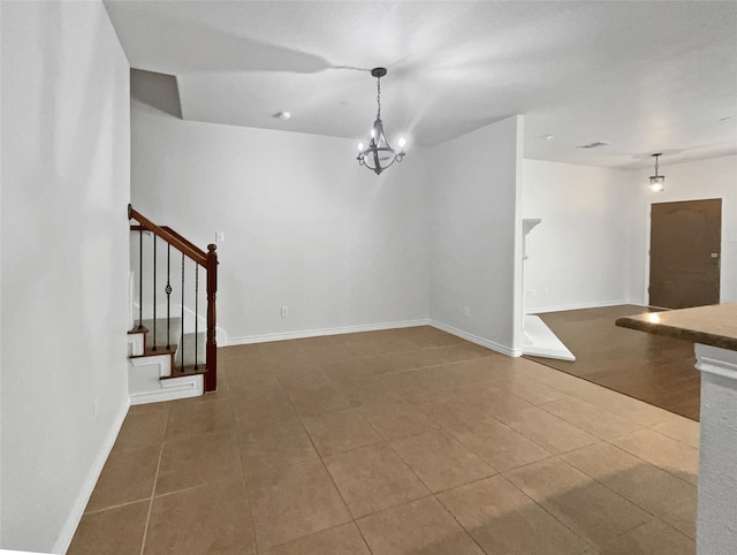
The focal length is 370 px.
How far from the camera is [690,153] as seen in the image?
591 centimetres

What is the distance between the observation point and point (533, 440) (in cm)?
243

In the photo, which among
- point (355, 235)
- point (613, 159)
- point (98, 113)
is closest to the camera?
point (98, 113)

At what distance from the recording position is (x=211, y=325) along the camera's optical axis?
124 inches

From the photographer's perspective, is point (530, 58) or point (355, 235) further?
point (355, 235)

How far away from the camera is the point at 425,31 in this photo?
247cm

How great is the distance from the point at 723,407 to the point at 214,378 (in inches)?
127

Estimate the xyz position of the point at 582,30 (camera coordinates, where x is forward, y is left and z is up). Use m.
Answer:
(2.47, -1.43, 1.65)

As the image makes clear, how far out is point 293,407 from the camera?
2.95 m

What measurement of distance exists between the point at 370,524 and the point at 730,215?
7.55m

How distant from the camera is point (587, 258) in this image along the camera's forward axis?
7.04 metres

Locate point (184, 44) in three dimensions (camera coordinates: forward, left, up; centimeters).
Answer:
(263, 130, 166)

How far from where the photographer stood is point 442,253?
5.40 metres

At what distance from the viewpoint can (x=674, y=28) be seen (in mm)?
2434

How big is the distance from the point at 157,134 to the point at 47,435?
3.74 meters

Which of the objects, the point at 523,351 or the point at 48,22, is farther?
the point at 523,351

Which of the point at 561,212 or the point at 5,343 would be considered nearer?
the point at 5,343

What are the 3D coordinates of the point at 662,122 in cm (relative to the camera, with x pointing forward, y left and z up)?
(439, -349, 184)

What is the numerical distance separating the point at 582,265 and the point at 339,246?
4.82m

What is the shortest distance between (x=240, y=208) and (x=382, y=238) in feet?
6.55

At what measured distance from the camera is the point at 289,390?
326cm

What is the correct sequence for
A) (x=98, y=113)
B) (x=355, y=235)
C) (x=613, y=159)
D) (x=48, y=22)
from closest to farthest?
(x=48, y=22), (x=98, y=113), (x=355, y=235), (x=613, y=159)

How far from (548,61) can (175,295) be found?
4.36 m
